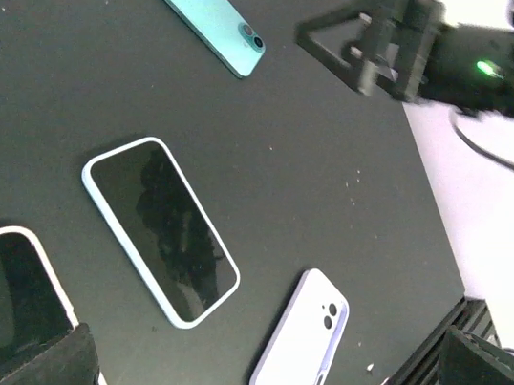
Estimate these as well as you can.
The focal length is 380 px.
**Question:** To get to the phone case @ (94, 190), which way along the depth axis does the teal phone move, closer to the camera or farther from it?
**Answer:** Closer.

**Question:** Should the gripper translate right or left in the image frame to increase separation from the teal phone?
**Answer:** Right.

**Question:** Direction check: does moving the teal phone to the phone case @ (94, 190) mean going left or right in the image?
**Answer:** Left.

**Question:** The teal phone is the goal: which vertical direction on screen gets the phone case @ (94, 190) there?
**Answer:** Up.

